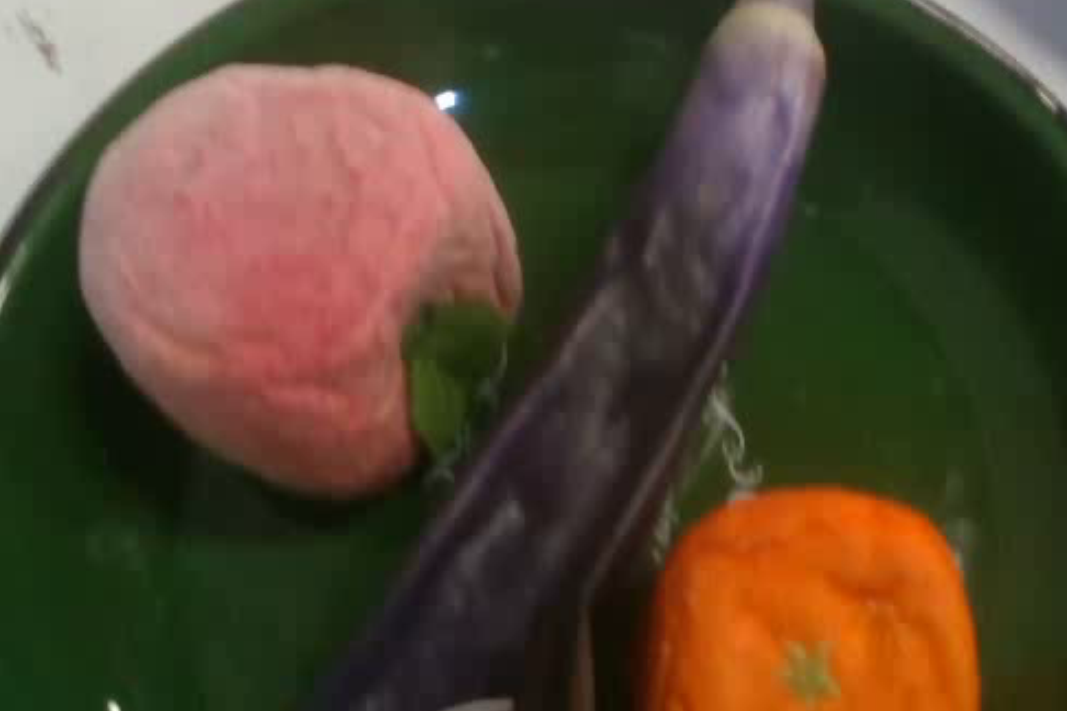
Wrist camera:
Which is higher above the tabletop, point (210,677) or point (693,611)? point (693,611)
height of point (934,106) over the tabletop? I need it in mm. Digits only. 24
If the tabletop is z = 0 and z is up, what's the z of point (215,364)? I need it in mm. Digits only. 54
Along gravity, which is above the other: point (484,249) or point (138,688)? point (484,249)
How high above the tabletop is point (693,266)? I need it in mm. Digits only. 42
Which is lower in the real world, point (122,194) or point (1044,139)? point (1044,139)
